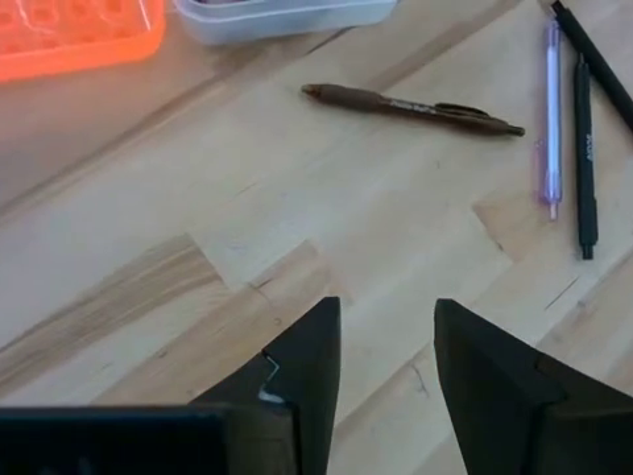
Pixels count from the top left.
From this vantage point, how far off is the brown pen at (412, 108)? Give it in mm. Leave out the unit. 262
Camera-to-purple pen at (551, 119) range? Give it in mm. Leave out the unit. 276
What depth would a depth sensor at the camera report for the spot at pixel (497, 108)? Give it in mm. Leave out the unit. 274
